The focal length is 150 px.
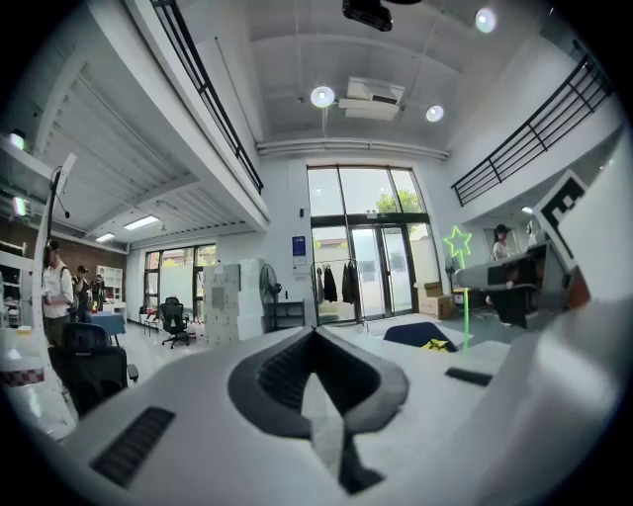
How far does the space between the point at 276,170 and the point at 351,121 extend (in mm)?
2850

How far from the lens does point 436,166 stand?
4026 millimetres

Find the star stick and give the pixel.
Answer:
(457,242)

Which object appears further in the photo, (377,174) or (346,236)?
(377,174)

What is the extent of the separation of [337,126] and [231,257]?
4959mm

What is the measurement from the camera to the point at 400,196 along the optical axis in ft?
13.318

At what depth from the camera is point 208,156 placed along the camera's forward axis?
1276 mm

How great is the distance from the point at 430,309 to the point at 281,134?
633.2cm

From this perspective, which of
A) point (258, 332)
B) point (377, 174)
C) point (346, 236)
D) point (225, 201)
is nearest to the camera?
point (225, 201)

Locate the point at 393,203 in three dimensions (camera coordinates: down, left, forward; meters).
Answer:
(-1.491, -2.307, 4.004)

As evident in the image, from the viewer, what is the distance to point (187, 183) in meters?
1.515

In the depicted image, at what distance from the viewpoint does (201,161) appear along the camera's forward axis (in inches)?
47.23

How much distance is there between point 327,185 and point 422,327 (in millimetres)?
4140

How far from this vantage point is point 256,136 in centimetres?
322.8

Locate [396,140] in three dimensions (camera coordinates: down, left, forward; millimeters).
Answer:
(-3744, -2685, 3900)

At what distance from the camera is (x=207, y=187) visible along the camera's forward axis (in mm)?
1631

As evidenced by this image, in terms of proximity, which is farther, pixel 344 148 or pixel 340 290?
pixel 344 148

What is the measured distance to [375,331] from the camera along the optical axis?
2661 millimetres
